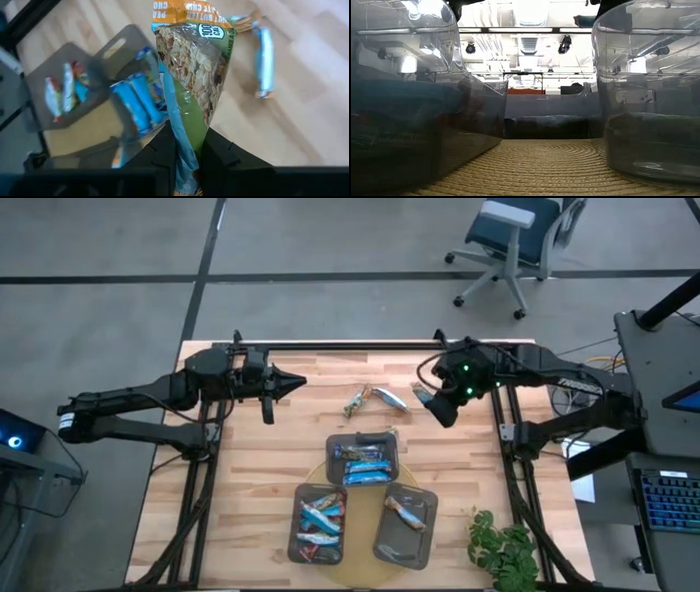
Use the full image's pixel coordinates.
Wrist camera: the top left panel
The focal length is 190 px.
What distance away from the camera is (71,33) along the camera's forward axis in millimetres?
524

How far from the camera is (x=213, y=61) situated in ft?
0.266

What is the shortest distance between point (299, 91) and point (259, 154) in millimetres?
126

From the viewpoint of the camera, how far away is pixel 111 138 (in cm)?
41.8

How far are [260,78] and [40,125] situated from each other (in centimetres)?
48.0

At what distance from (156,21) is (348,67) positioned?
1.171 ft

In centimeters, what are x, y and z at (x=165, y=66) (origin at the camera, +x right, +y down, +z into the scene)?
(-0.4, -1.3, 7.6)

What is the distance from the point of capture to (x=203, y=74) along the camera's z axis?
7.9 cm

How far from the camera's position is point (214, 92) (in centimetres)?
8.2

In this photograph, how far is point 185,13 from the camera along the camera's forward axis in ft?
0.266

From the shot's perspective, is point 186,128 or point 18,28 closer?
point 186,128

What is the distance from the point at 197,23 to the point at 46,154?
0.544 metres

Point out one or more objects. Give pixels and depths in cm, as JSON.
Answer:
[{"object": "granola bar", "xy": [190, 65], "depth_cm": 7.7}]

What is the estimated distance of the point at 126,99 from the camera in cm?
38.6

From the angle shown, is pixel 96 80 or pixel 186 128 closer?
pixel 186 128

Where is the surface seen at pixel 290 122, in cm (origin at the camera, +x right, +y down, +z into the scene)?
(19.2, 4.2, 31.1)

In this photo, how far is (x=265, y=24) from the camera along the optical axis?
0.351 metres
